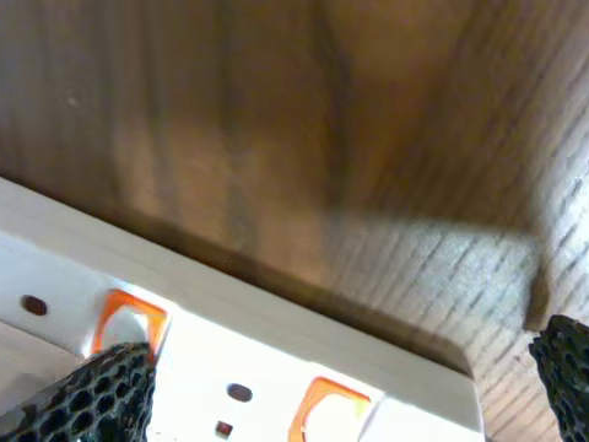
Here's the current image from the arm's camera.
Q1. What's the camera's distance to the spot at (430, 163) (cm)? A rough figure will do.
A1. 8 cm

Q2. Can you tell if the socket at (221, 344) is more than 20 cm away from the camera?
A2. no

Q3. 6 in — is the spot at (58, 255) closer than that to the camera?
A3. yes

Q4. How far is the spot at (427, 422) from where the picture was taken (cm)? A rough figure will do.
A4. 9 cm

